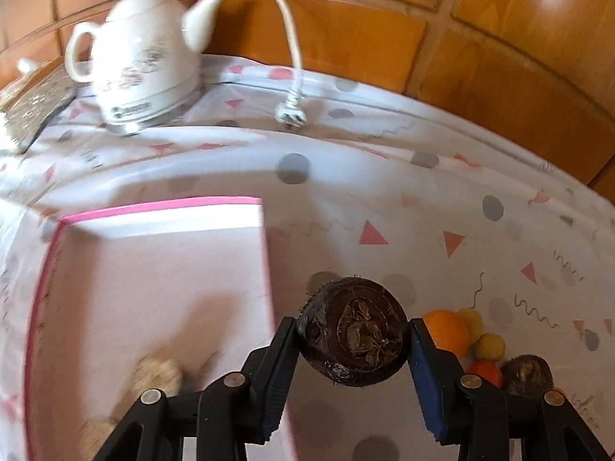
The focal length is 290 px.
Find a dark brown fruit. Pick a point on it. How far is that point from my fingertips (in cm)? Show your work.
Where the fingertips would meet: pixel (350, 322), depth ≈ 13.1 cm
Dark brown fruit: pixel (352, 329), depth ≈ 10.2 cm
Forward = object depth − fingertip depth = 10.2 − 13.1 = -2.9 cm
Right of the fingertips ≈ 0.1 cm
Down from the fingertips ≈ -0.5 cm
Distance = √(forward² + right² + down²) = √((-2.9)² + 0.1² + (-0.5)²) = 2.9 cm
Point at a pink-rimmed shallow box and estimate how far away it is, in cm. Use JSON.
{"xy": [166, 278], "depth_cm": 17.3}
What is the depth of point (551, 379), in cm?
15.8
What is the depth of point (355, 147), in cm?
26.1
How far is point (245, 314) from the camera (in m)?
0.174
